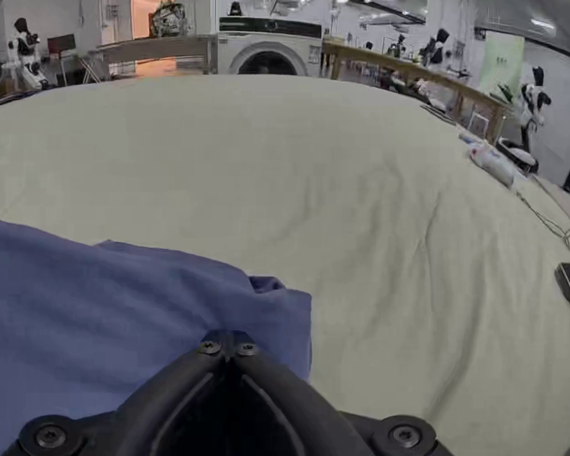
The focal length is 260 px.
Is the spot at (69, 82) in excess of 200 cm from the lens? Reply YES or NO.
YES

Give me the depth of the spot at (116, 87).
60.6 cm

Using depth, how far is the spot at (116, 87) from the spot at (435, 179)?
87.8 cm

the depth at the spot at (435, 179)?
32.3 cm

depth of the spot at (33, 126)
32.4 cm

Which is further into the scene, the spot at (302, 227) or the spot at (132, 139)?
the spot at (132, 139)

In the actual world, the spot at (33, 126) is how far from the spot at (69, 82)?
541.1 cm

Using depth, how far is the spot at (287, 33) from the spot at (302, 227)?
142.0 cm

